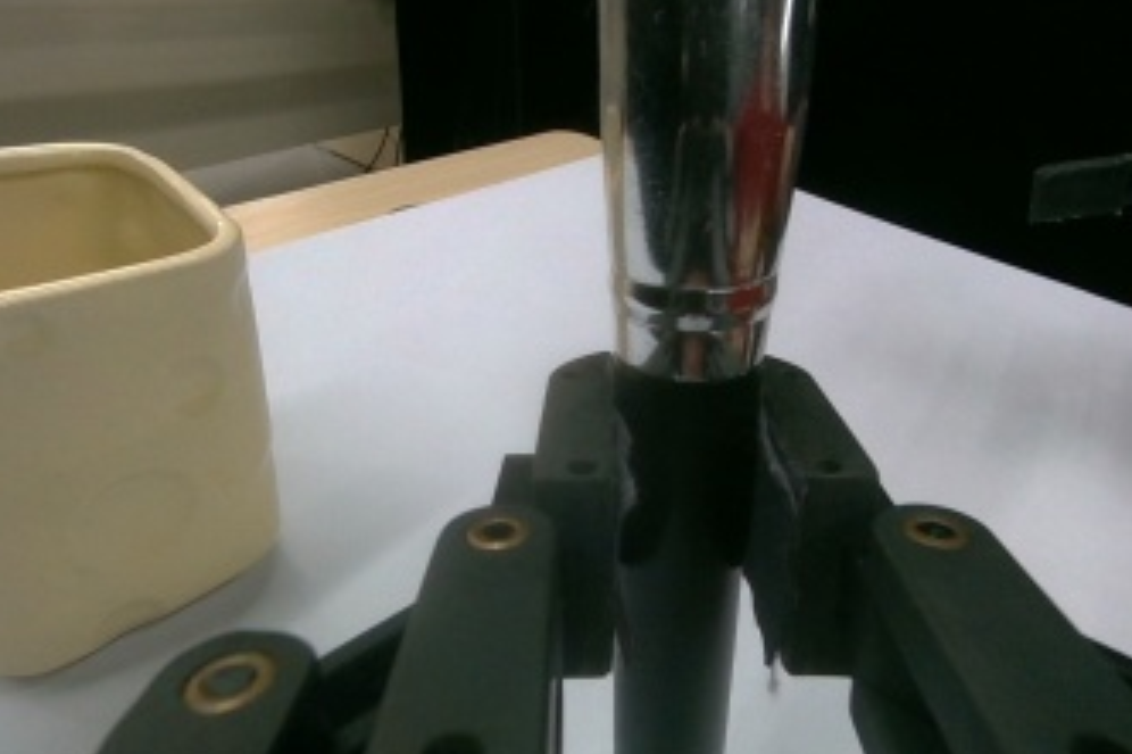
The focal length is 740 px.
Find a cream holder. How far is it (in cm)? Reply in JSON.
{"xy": [80, 486], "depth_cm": 16.5}
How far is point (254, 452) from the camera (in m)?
0.201
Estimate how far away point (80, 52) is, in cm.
122.0
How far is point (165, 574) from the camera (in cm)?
19.6
